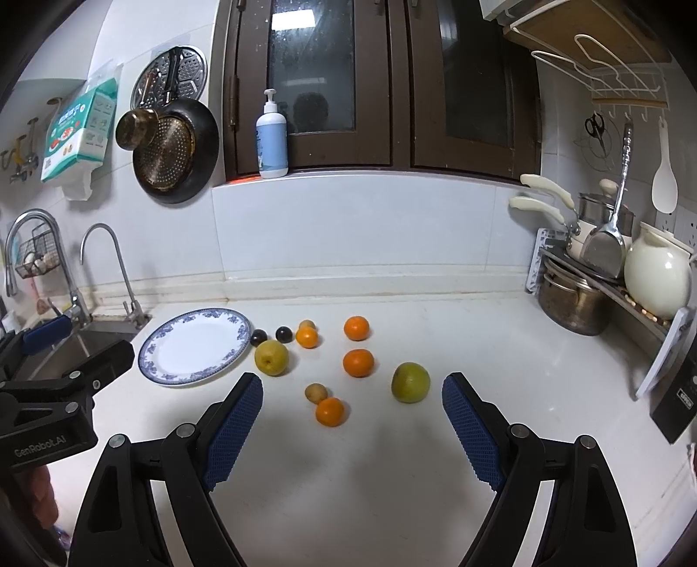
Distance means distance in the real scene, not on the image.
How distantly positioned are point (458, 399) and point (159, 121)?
61.9 cm

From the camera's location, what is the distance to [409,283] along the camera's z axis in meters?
0.560

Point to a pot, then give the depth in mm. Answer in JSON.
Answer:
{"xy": [571, 301], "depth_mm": 406}

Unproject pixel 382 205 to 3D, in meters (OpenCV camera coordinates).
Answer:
(0.057, -0.183, 0.496)

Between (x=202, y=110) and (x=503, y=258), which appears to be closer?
(x=202, y=110)

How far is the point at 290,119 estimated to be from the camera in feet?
1.538

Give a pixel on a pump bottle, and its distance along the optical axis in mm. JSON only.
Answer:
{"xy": [271, 140], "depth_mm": 428}

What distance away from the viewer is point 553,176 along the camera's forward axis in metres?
0.470

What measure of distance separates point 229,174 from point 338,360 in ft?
1.510

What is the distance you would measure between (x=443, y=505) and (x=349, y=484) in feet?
0.313

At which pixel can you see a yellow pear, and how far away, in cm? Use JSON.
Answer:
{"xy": [271, 358], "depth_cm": 34.0}

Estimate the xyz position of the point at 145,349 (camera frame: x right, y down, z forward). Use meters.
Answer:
(-0.372, 0.088, 0.372)

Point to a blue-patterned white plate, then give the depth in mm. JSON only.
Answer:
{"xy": [196, 345], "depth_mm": 406}

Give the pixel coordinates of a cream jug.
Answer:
(658, 279)

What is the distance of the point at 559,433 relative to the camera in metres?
0.233

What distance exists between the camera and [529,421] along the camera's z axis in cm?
26.1

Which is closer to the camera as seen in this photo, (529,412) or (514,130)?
(529,412)

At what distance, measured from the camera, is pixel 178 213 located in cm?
47.4

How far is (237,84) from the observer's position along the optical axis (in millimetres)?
403

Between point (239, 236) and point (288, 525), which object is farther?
point (239, 236)

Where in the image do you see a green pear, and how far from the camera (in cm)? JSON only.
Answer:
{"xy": [411, 382], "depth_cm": 29.5}

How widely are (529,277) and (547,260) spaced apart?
0.081m

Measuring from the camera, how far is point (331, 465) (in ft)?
0.781
